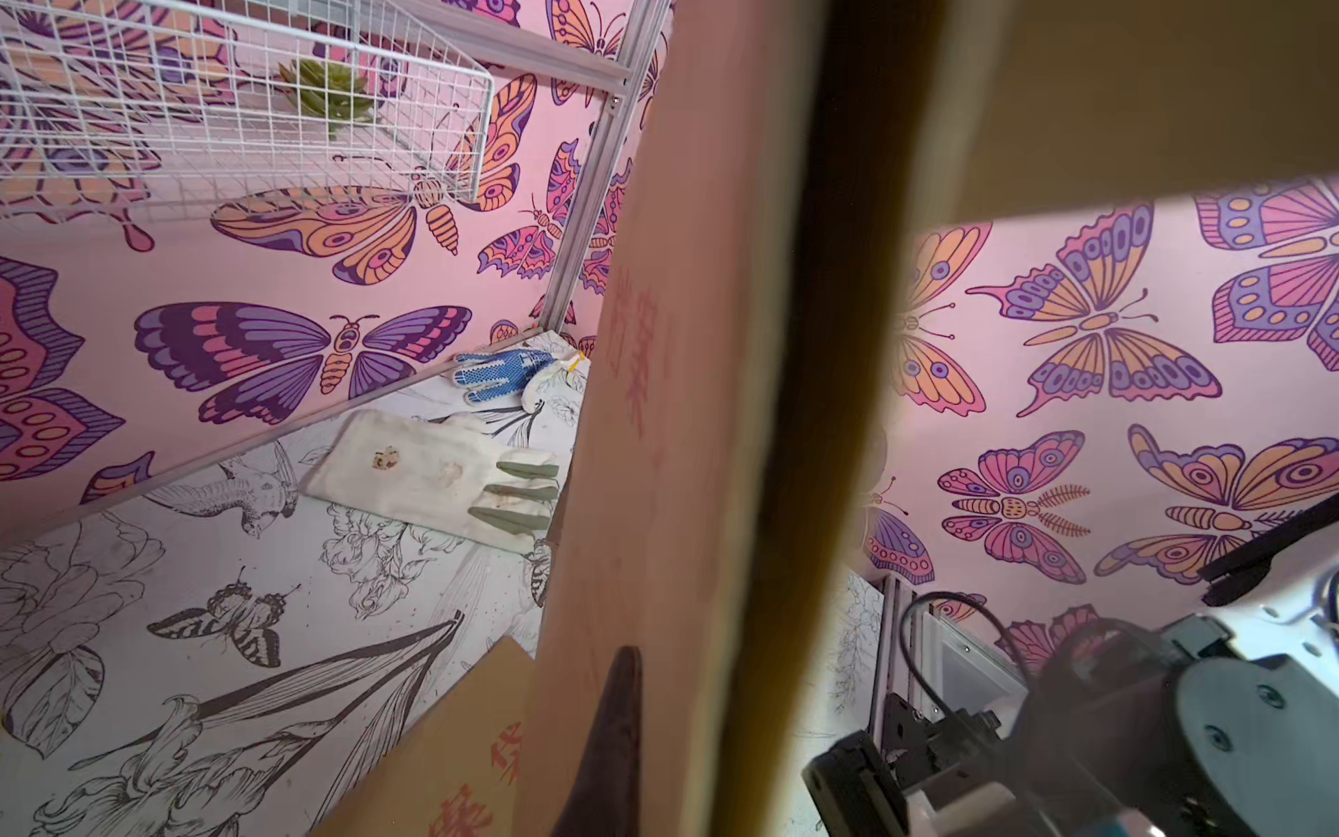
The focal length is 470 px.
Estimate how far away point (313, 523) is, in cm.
46.9
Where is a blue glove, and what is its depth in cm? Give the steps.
Pixel: (495, 376)
Edge pixels: (454, 380), (536, 372)
Apparent size = √((536 − 454)² + (380 − 372)²) = 82 px
Physical size ≈ 12.4 cm
Depth = focal length × physical size ÷ apparent size = 470 × 12.4 ÷ 82 = 71.1 cm
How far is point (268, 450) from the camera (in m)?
0.500
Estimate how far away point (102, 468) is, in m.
0.414
